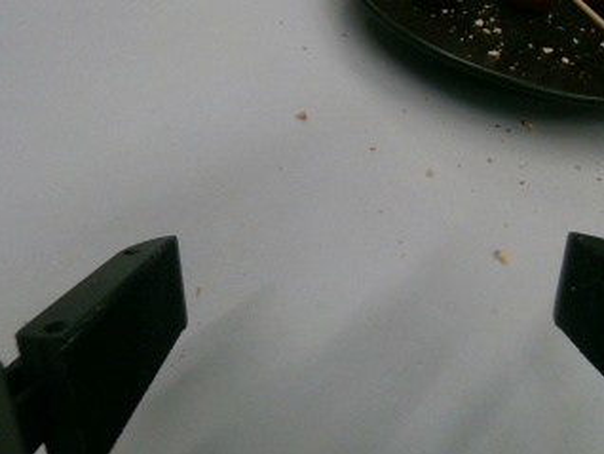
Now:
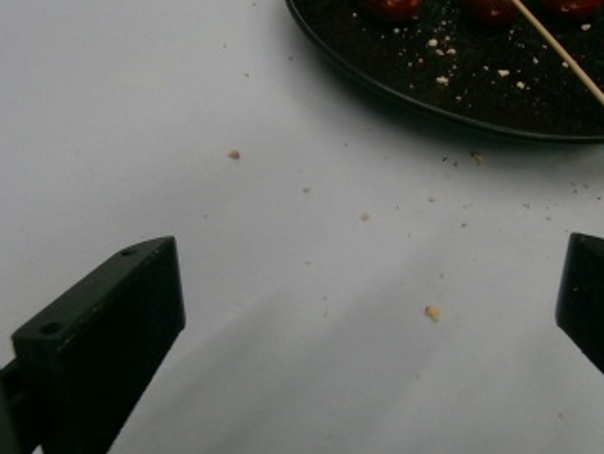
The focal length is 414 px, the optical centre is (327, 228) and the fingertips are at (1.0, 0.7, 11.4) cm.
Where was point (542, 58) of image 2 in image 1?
[581, 39]
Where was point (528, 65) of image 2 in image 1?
[570, 44]
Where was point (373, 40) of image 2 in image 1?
[425, 18]
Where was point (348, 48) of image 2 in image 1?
[405, 22]
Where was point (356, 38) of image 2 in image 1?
[410, 15]
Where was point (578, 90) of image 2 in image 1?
out of view
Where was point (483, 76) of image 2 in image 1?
[529, 53]
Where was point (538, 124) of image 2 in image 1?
[589, 90]
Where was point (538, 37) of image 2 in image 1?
[576, 18]
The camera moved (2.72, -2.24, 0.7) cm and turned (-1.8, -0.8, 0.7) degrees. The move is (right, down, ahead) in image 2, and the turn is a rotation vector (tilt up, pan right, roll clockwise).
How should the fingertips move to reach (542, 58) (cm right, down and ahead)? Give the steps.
In image 1: (581, 39)
Lens distortion: small
With the camera's turn undone = (581, 39) rotated by (1.8, 0.8, -0.7) degrees = (591, 18)
Shift in x = 591 - 542 = 49 px
Pixels from centre = 591 - 327 = 264 px
Depth = (focal length * move right - pixels from centre * move ahead) / shift = (414 * 2.72 - 264 * 0.7) / 49 = (1126.08 - 184.8) / 49 = 941.28 / 49 = 19.2 cm
Right of the camera = (x - centre x) * depth / focal length = (542 - 327) * 19.2 / 414 = 10.0 cm
Down from the camera = (y - centre y) * depth / focal length = (58 - 228) * 19.2 / 414 = -7.9 cm
Offset = (right, down, depth) - fingertips = (10.0, -7.9, 19.2) - (1.0, 0.7, 11.4) = (9.0, -8.6, 7.8) cm
Between the fingers? no
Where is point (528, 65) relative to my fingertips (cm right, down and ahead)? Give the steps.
In image 1: (570, 44)
Lens distortion: small
With the camera's turn undone = (570, 44) rotated by (1.8, 0.8, -0.7) degrees = (579, 23)
Shift in x = 579 - 528 = 51 px
Pixels from centre = 579 - 327 = 252 px
Depth = (focal length * move right - pixels from centre * move ahead) / shift = (414 * 2.72 - 252 * 0.7) / 51 = (1126.08 - 176.4) / 51 = 949.68 / 51 = 18.6 cm
Right of the camera = (x - centre x) * depth / focal length = (528 - 327) * 18.6 / 414 = 9.0 cm
Down from the camera = (y - centre y) * depth / focal length = (65 - 228) * 18.6 / 414 = -7.3 cm
Offset = (right, down, depth) - fingertips = (9.0, -7.3, 18.6) - (1.0, 0.7, 11.4) = (8.0, -8.0, 7.2) cm
Between the fingers? no
